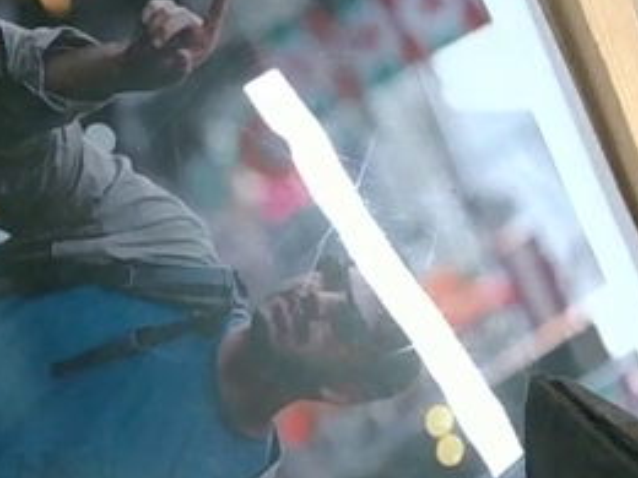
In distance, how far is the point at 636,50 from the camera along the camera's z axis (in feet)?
1.068

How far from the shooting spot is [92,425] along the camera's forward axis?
0.250 m

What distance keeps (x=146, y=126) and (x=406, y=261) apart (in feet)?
0.259

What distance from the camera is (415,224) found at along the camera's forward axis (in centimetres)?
28.9

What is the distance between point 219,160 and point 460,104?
72mm

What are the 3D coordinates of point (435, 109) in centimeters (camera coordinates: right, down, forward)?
(3.1, -3.5, 29.3)

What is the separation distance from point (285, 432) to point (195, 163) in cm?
7.2

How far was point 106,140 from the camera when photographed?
0.836ft

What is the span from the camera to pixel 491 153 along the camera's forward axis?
30.0 cm

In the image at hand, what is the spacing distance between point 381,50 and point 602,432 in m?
0.178

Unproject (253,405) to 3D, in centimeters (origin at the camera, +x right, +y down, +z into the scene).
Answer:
(-1.7, 4.2, 26.7)

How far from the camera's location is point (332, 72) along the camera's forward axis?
0.281 meters

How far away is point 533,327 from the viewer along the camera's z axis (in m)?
0.302

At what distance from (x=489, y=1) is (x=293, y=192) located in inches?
3.20

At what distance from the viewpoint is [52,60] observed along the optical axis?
9.85 inches

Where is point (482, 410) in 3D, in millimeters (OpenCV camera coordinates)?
(44, 47, 294)

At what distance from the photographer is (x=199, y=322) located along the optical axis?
263 millimetres
